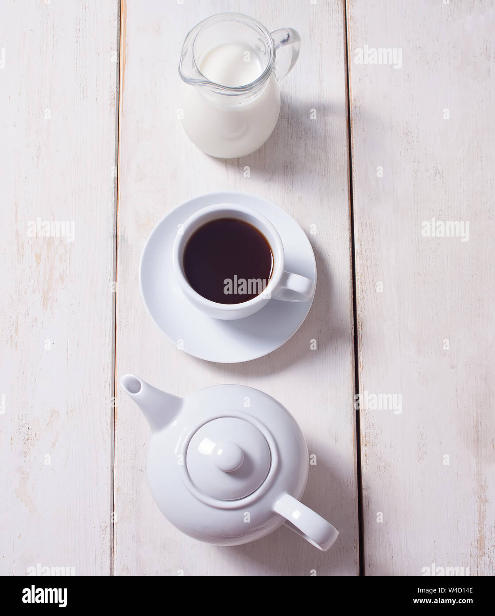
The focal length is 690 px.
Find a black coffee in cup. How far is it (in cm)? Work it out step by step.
Pixel: (228, 261)
Opposite edges: (183, 252), (272, 270)
Apparent size = sqrt((272 - 183)^2 + (270 - 252)^2) = 91 px
True size ≈ 7.7 cm
Depth = focal length * true size / apparent size = 690 * 7.7 / 91 = 58.4 cm
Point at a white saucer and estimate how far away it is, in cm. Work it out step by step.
Pixel: (215, 329)
Opposite edges: (140, 284), (311, 298)
Apparent size = sqrt((311 - 140)^2 + (298 - 284)^2) = 172 px
True size ≈ 15.1 cm
Depth = focal length * true size / apparent size = 690 * 15.1 / 172 = 60.6 cm
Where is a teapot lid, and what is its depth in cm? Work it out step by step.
Pixel: (228, 458)
Opposite edges: (186, 465), (269, 451)
Apparent size = sqrt((269 - 186)^2 + (465 - 451)^2) = 84 px
True size ≈ 6.2 cm
Depth = focal length * true size / apparent size = 690 * 6.2 / 84 = 50.9 cm
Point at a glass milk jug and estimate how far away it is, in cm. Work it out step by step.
Pixel: (234, 82)
Opposite edges: (217, 157), (249, 18)
Apparent size = sqrt((249 - 217)^2 + (157 - 18)^2) = 143 px
True size ≈ 12.2 cm
Depth = focal length * true size / apparent size = 690 * 12.2 / 143 = 58.9 cm
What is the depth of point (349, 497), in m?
0.614
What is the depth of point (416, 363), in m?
0.633
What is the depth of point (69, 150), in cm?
64.7
